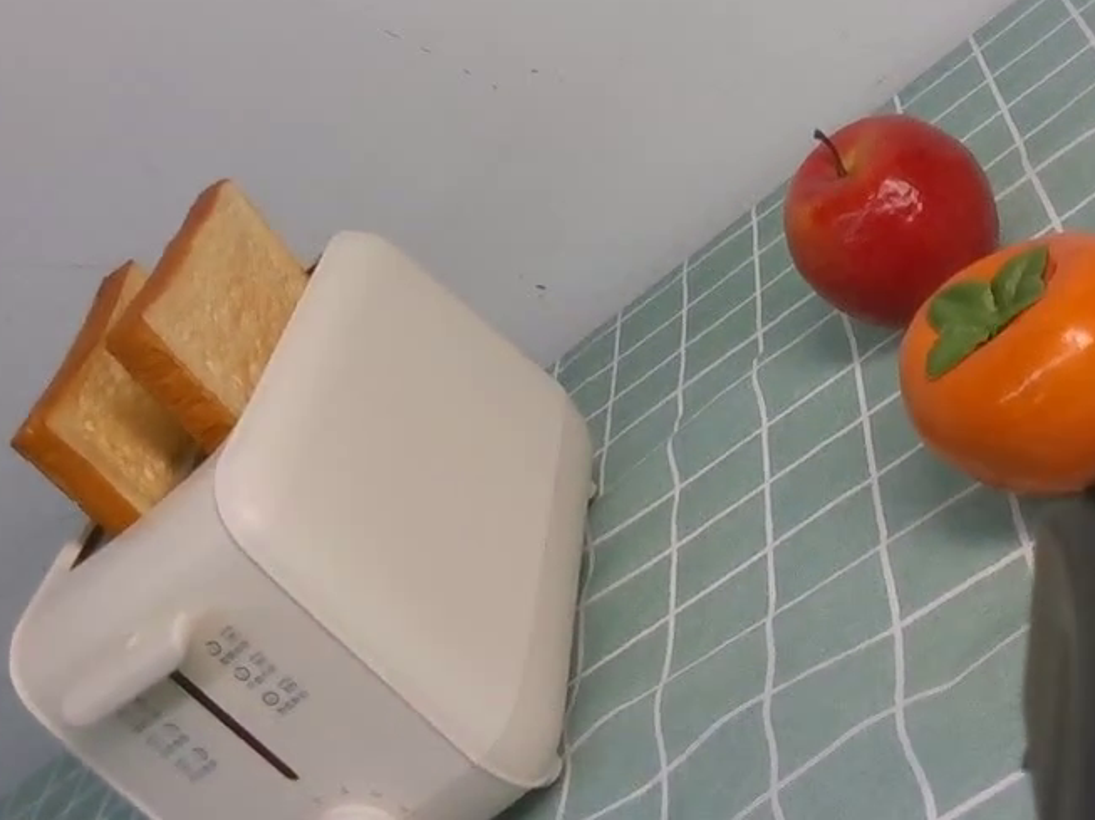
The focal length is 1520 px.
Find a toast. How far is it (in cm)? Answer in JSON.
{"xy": [166, 349], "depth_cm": 53.1}
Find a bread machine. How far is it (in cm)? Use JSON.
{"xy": [336, 567], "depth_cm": 49.3}
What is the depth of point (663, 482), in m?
0.669
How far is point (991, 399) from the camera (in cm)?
43.2
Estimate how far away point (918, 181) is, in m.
0.560
